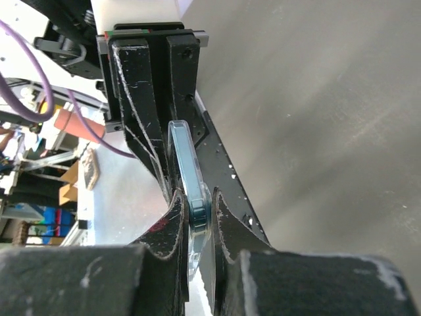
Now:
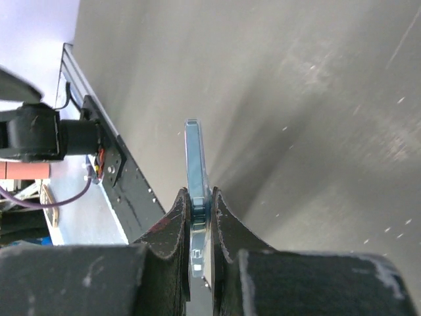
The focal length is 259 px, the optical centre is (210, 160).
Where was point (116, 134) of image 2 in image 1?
[203, 110]
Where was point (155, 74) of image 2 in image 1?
[274, 60]
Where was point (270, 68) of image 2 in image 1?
out of view
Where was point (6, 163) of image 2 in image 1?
[69, 114]
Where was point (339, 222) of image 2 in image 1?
out of view
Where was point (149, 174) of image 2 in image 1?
[234, 150]
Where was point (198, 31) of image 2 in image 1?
[344, 25]
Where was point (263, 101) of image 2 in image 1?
[414, 94]
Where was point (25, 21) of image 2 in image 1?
out of view
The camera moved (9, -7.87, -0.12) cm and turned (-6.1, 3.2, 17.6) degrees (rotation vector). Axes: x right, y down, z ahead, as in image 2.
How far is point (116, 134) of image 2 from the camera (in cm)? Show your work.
Match in image 1: (203, 110)
Lens distortion: small
With the camera's turn undone = (203, 110) rotated by (6.1, -3.2, -17.6) degrees = (169, 88)
Parallax in x = 169 - 116 = 53 px
Pixels from centre = 169 - 210 = -41 px
Depth = (focal length · move right - pixels from centre · move ahead) / parallax = (259 · 9 - (-41) · (-0.12)) / 53 = (2331 - 4.92) / 53 = 2326.08 / 53 = 43.9 cm
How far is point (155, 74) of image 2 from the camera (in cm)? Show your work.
Match in image 1: (274, 60)
Lens distortion: small
With the camera's turn undone = (274, 60) rotated by (6.1, -3.2, -17.6) degrees = (223, 15)
Parallax in x = 223 - 155 = 68 px
Pixels from centre = 223 - 210 = 13 px
Depth = (focal length · move right - pixels from centre · move ahead) / parallax = (259 · 9 - 13 · (-0.12)) / 68 = (2331 - (-1.56)) / 68 = 2332.56 / 68 = 34.3 cm
